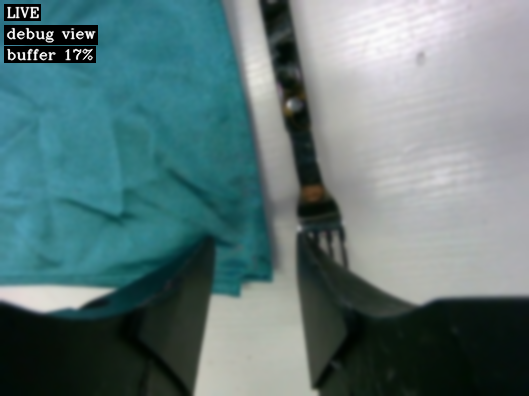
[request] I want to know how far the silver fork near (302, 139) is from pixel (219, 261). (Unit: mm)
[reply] 87mm
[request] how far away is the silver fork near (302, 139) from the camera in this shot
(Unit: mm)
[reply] 156mm
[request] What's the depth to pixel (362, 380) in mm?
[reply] 61mm
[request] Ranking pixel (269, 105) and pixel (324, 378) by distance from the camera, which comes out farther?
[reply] Pixel (269, 105)
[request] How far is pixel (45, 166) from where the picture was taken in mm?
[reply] 198mm
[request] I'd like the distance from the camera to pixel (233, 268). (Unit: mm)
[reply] 191mm
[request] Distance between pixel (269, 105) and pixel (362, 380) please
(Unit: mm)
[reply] 129mm
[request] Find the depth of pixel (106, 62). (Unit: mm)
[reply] 169mm
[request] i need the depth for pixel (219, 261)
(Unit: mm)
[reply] 193mm
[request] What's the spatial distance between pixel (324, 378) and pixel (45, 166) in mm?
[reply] 199mm
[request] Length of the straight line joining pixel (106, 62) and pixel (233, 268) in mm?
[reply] 131mm
